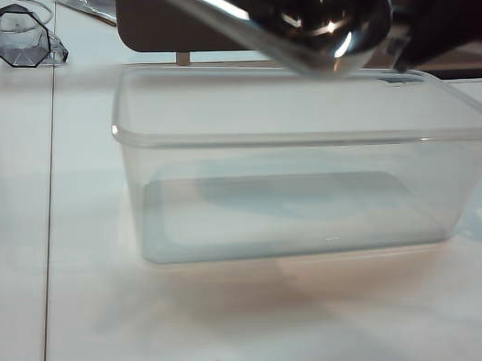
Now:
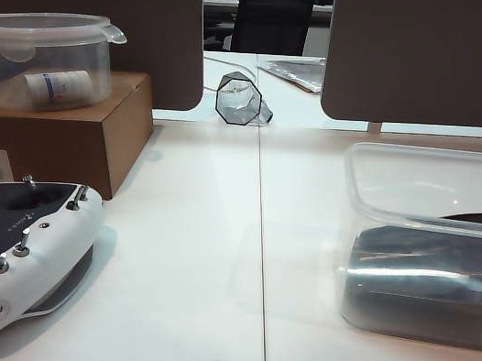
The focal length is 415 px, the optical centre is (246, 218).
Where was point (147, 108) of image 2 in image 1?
out of view
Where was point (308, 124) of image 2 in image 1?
[111, 60]
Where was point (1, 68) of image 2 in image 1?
out of view
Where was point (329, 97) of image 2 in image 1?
[125, 26]
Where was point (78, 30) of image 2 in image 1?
out of view
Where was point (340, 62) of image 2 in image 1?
out of view
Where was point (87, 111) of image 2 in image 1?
out of view
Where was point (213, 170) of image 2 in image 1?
out of view
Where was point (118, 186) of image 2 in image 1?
out of view
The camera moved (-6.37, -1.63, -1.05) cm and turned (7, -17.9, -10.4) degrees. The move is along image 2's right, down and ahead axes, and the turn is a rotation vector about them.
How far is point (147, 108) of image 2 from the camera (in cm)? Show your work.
Match in image 1: out of view, so can't triangulate
Depth by eye ≈ 61.3 cm
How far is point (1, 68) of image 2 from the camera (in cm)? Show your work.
Match in image 1: out of view, so can't triangulate
Depth by eye ≈ 40.4 cm
